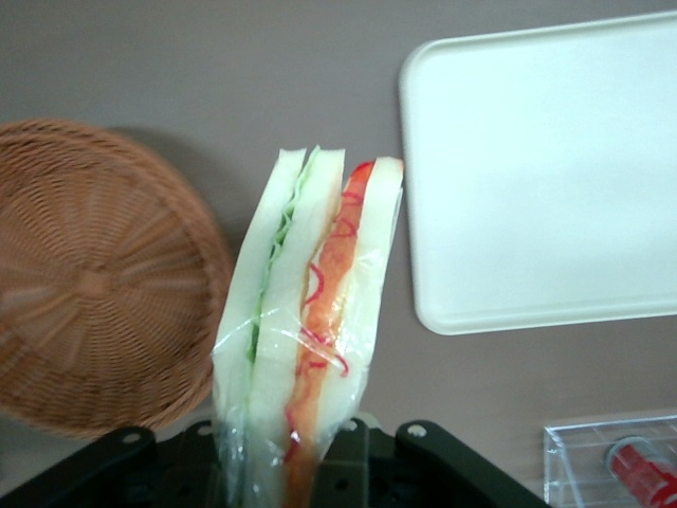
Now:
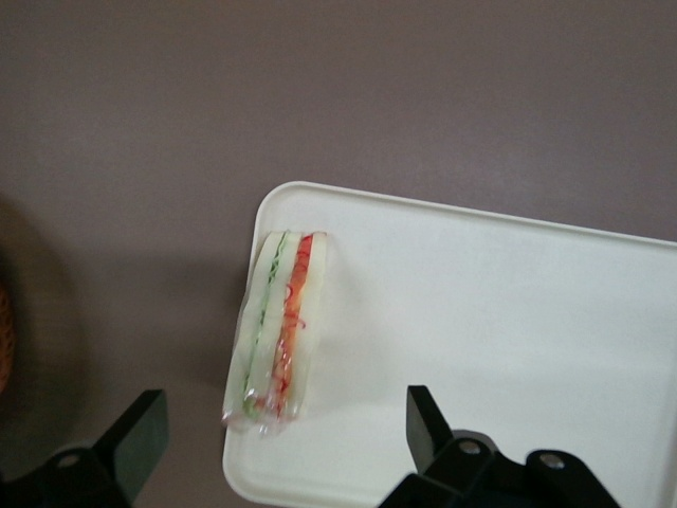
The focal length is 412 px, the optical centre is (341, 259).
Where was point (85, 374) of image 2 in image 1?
hidden
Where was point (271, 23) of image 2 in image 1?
out of view
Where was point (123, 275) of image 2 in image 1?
hidden
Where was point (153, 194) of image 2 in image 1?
[299, 92]
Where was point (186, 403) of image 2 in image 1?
hidden
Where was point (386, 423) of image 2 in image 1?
[548, 244]
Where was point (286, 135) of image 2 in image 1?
[408, 0]
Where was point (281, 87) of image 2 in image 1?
out of view
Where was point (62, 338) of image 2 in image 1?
hidden
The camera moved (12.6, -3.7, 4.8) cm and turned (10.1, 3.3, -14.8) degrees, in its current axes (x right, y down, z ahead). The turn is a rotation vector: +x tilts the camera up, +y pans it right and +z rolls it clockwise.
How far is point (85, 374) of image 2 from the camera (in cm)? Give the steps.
In image 1: hidden, so can't triangulate
Estimated depth ≈ 34.6 cm
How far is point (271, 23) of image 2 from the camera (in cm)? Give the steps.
In image 1: out of view, so can't triangulate
Estimated depth ≈ 32.5 cm
